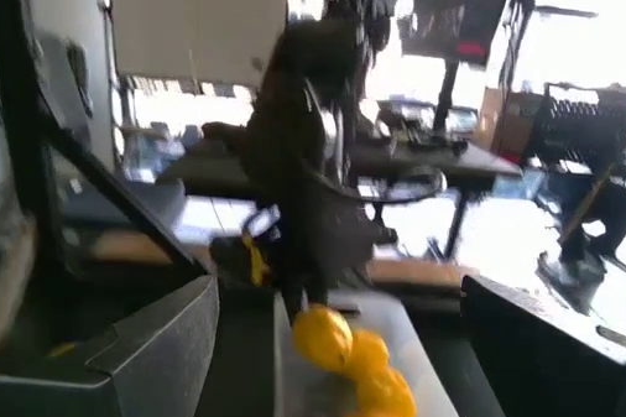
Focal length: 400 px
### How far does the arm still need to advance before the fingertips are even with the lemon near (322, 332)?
0.218 meters

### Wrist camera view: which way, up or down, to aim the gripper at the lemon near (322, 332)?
down

